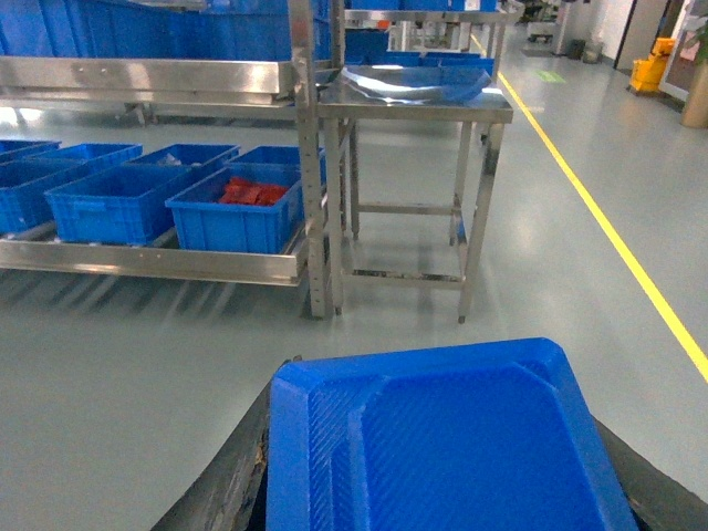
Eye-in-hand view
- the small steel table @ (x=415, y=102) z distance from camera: 1.3 m
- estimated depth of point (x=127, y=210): 1.4 m
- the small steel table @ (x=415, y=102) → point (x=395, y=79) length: 0.3 m
